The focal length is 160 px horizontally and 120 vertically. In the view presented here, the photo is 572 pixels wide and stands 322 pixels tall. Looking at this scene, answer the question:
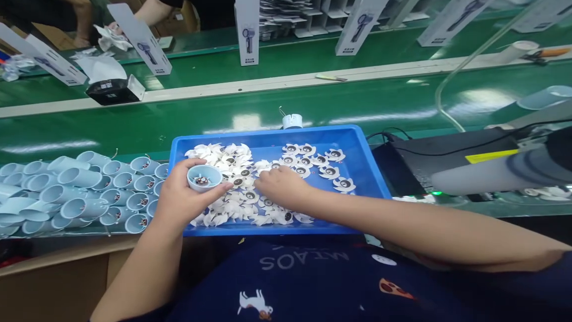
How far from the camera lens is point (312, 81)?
0.63 m

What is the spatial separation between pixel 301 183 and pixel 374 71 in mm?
673

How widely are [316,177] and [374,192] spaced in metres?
0.12

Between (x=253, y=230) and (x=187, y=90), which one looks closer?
(x=253, y=230)

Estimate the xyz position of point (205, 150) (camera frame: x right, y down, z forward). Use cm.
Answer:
(-19.6, -3.6, 35.4)

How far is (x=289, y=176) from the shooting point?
0.29 metres

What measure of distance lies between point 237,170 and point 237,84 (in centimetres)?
48.2

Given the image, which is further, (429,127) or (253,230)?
(429,127)

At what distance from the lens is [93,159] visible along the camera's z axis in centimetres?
30.5

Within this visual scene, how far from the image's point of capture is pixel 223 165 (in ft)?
1.21

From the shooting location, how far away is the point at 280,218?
32.6 centimetres

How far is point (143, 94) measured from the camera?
0.51m

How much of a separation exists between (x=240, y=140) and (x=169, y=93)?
483 mm

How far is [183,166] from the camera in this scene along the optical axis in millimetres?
191

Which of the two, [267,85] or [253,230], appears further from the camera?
[267,85]

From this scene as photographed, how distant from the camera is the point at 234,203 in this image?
1.068ft

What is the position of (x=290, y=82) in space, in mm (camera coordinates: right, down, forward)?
(6, -376, 618)

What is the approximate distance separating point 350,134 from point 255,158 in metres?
0.24

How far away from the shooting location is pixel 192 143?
1.209 ft

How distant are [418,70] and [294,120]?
21.79 inches

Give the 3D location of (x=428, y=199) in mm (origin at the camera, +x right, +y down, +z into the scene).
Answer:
(335, 128, 489)
